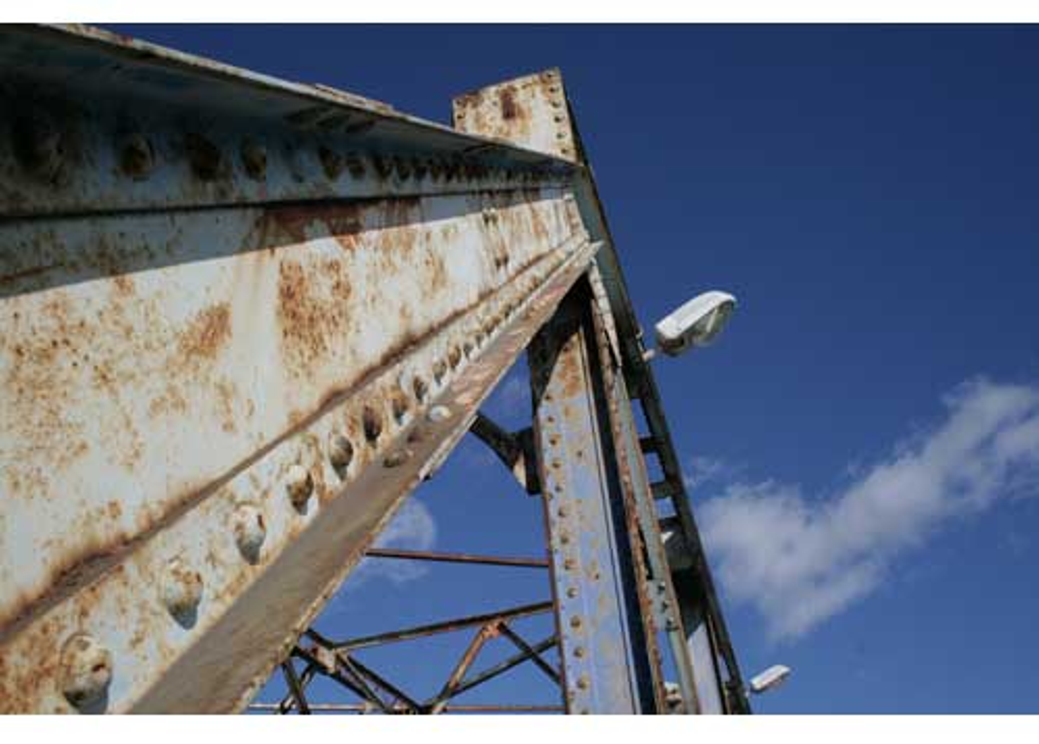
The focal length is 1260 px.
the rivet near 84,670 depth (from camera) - 62.0 centimeters
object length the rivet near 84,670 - 3.6 centimeters
